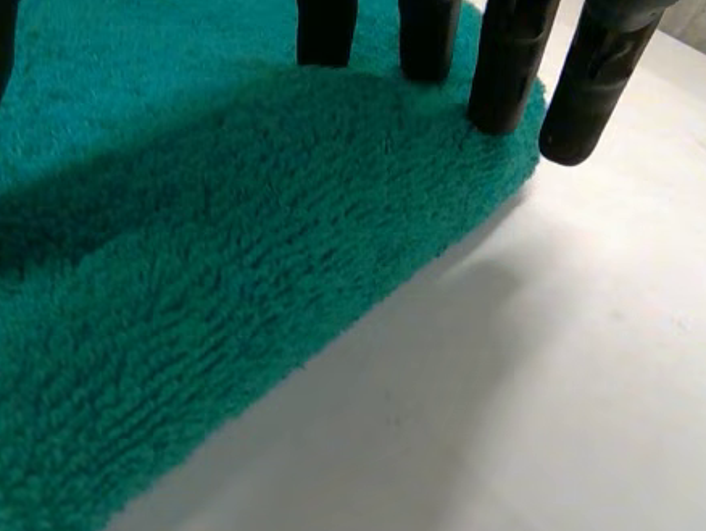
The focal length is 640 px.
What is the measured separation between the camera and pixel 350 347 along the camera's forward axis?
15.0 centimetres

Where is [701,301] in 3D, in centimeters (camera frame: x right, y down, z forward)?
(11.6, 1.2, 22.0)

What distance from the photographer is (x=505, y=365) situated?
163mm

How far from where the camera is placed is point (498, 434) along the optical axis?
144 millimetres

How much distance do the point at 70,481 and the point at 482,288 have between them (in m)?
0.131

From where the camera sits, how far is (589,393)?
165 mm

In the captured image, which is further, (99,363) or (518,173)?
(518,173)

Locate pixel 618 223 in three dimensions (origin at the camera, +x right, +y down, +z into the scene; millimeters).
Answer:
(98, -15, 245)

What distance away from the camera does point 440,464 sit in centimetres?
13.2

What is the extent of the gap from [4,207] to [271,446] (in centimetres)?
7.9

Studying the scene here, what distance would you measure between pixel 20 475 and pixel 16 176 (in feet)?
0.293

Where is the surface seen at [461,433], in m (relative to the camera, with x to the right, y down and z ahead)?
(0.024, 0.037, 0.141)

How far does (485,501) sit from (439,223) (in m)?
0.080

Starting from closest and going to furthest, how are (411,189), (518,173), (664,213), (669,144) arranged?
(411,189) → (518,173) → (664,213) → (669,144)

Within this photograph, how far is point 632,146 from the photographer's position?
31.5 centimetres

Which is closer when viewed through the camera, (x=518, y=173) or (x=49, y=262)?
(x=49, y=262)

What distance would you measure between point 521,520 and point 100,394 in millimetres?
86

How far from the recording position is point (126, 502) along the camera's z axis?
0.298 ft

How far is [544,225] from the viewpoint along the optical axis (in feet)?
0.740

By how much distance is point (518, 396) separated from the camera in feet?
0.512

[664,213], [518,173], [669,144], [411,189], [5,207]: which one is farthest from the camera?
[669,144]

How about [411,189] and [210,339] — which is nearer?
[210,339]
